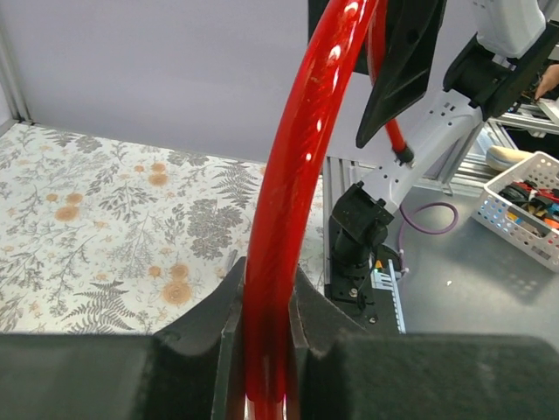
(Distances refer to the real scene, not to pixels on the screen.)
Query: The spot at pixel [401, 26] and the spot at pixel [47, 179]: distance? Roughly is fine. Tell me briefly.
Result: The distance is about 28 inches.
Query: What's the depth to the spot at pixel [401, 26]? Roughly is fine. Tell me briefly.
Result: 10 inches.
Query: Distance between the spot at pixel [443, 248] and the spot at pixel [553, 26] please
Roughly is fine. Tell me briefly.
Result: ~16 inches
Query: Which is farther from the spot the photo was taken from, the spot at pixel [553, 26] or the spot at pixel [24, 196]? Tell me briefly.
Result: The spot at pixel [24, 196].
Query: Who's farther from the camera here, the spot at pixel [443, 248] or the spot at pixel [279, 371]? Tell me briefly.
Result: The spot at pixel [443, 248].
